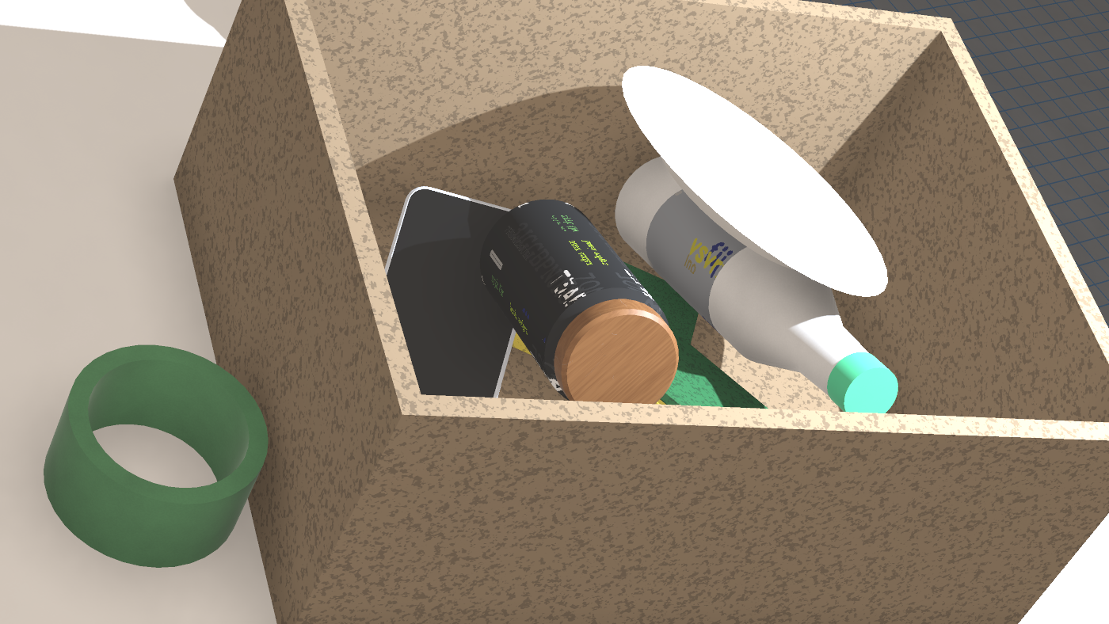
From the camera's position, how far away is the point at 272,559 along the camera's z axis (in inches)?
48.34

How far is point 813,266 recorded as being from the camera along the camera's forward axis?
4.332 ft

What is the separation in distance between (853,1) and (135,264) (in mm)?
2098

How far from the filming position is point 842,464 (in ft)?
3.98

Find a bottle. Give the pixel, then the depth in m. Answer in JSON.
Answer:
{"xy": [748, 294], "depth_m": 1.335}

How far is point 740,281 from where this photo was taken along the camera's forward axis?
1341 millimetres

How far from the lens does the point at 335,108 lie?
3.977ft

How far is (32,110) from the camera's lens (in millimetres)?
1387

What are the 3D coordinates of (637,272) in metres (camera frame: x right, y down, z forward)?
(0.045, -0.021, 1.429)

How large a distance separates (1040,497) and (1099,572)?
19.0cm

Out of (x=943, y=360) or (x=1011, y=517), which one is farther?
(x=943, y=360)

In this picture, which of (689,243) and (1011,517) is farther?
(689,243)

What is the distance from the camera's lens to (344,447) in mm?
1153

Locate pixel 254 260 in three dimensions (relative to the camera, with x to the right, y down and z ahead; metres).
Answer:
(-0.145, -0.025, 1.270)

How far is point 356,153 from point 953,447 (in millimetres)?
368

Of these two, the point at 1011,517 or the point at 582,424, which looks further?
the point at 1011,517

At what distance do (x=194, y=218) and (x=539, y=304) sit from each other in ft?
0.75

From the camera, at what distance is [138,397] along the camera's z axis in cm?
125.2

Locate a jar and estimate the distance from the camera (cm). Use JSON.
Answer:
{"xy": [577, 306], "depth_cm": 119.8}
